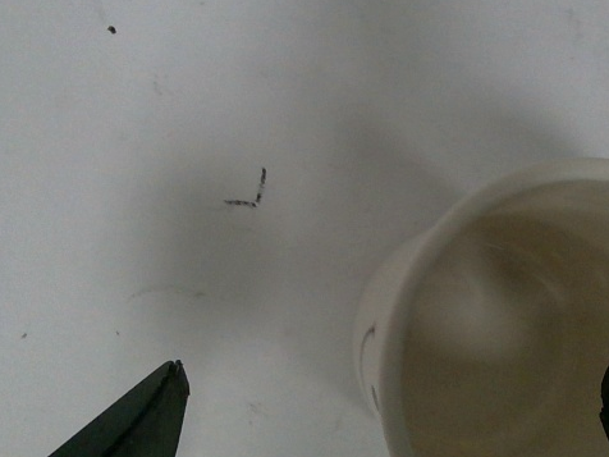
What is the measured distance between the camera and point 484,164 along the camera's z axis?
0.195 metres

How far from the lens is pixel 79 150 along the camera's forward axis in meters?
0.189

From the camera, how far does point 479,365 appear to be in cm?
17.7

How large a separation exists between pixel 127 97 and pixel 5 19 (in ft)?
0.171

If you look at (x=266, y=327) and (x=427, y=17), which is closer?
(x=266, y=327)

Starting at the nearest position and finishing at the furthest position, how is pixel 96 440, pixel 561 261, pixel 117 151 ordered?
1. pixel 96 440
2. pixel 561 261
3. pixel 117 151

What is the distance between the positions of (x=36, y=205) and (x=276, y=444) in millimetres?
119

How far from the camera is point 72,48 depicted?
19.5cm

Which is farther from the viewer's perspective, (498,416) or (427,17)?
(427,17)

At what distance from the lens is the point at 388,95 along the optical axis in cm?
19.7

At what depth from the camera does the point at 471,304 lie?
180mm

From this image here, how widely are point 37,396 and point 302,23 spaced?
164 mm

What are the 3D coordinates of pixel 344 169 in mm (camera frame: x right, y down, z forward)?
(15, -22, 192)

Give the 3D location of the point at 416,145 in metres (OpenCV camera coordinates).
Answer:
(0.043, -0.032, 0.195)

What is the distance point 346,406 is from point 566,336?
84 millimetres

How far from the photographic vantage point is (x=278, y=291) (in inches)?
7.21

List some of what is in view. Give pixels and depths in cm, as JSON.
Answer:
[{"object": "plate", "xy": [491, 315], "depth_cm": 17.9}, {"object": "mug", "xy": [543, 368], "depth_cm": 17.6}]

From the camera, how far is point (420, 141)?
195 mm
